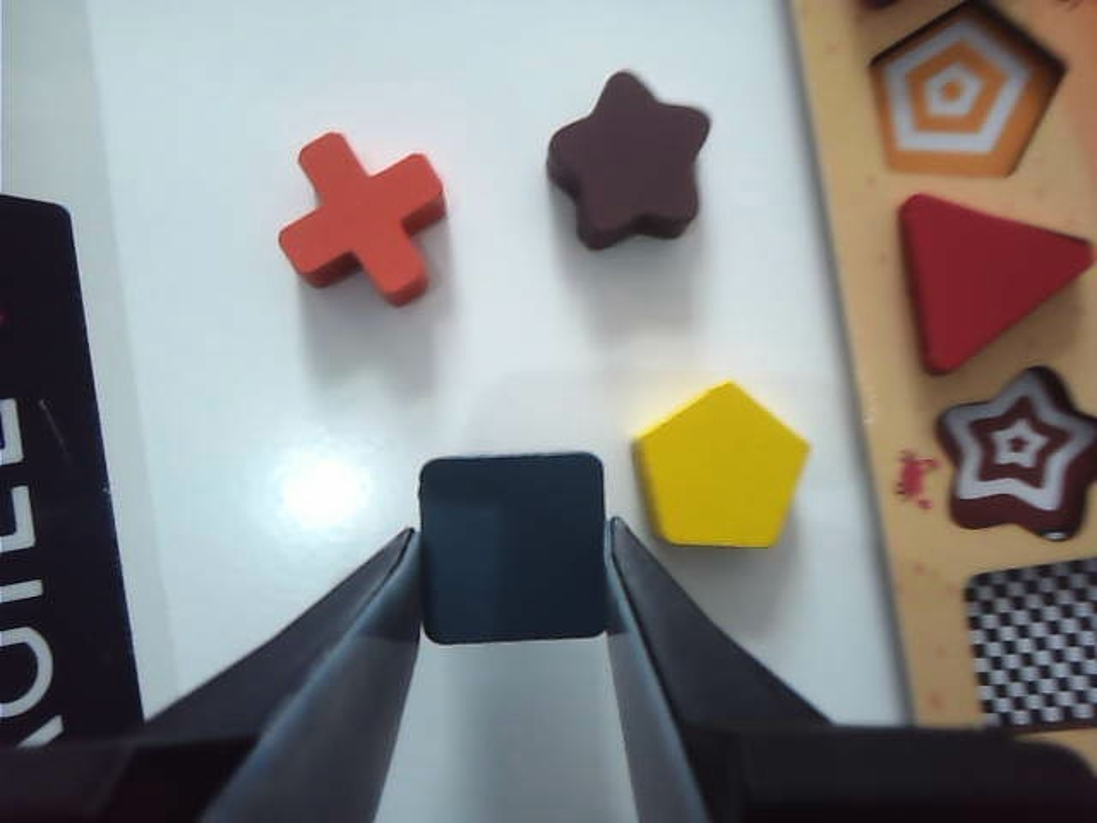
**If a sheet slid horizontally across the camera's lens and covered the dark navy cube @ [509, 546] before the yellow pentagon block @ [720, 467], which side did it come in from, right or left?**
Left.

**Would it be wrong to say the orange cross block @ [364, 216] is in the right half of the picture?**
Yes.

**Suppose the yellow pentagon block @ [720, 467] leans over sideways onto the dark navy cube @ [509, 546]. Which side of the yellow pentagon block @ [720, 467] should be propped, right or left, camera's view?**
Left.

